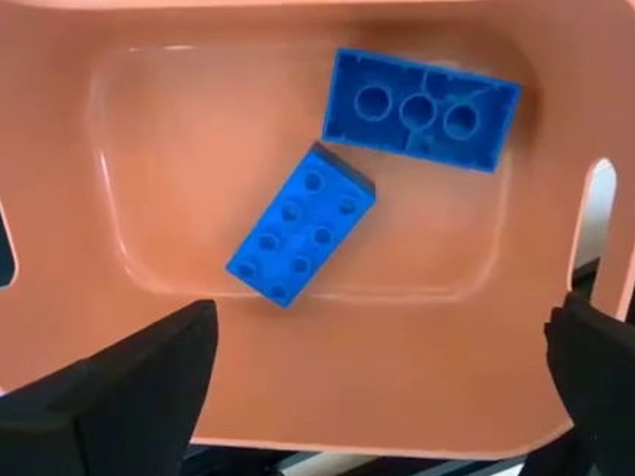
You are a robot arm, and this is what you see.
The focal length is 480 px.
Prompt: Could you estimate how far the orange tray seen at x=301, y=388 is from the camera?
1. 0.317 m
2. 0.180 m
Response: 2

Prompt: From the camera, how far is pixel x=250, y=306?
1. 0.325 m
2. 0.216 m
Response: 2

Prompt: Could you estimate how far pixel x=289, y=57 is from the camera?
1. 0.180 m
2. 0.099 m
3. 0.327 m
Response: 1

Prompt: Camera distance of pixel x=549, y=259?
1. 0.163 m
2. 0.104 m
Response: 1

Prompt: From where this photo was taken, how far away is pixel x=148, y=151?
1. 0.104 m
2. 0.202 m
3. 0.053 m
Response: 2

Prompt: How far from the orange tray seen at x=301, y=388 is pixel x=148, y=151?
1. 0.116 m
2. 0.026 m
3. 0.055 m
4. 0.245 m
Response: 1

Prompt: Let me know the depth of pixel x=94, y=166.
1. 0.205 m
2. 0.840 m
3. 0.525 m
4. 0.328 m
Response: 1

